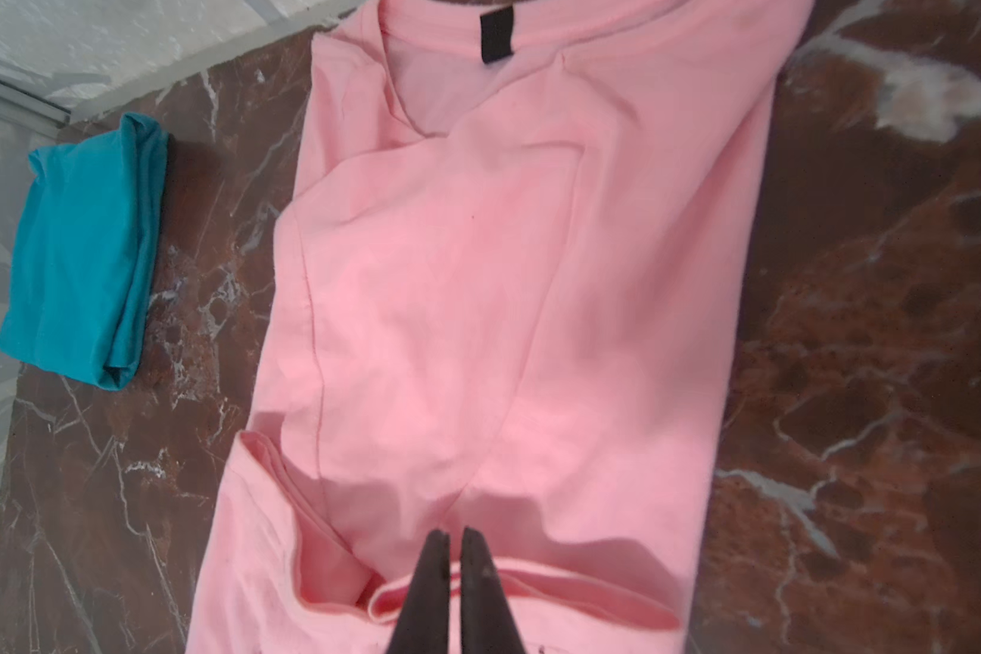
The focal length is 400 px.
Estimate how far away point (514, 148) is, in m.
0.17
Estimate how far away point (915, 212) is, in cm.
11.7
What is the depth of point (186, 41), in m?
0.34
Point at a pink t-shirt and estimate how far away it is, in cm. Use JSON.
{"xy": [513, 227], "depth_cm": 16.2}
